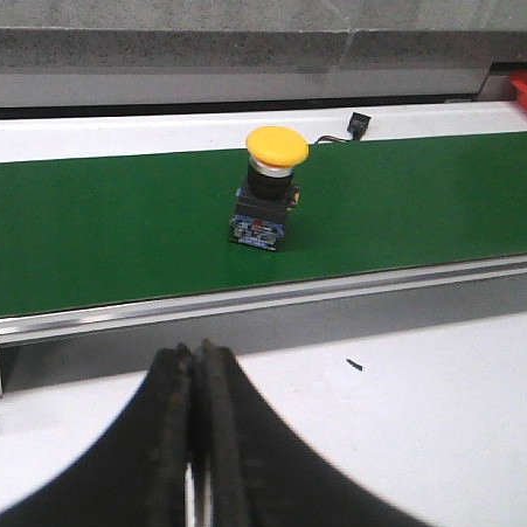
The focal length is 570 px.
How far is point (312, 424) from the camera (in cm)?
37.4
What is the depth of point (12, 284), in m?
0.338
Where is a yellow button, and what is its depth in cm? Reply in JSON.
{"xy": [278, 146], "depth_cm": 33.8}
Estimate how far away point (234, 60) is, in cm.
60.3
